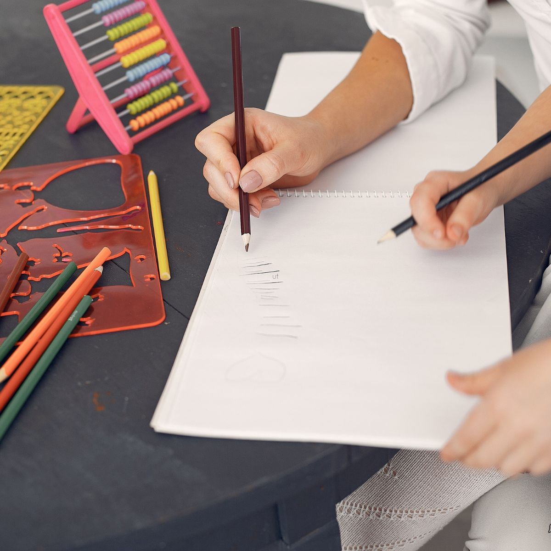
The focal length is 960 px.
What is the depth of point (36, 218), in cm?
78.9
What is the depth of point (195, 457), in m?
0.604
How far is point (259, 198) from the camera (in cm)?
77.3
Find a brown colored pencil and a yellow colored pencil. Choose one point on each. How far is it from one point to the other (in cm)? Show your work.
Brown colored pencil: pixel (239, 132), depth ~ 75.5 cm
Yellow colored pencil: pixel (158, 226), depth ~ 76.6 cm
Gap across the image ~ 9.8 cm
Depth gap = 76.6 - 75.5 = 1.1 cm
Straight-line distance = sqrt(gap across the image**2 + depth gap**2) = sqrt(9.8**2 + 1.1**2) = 9.9 cm
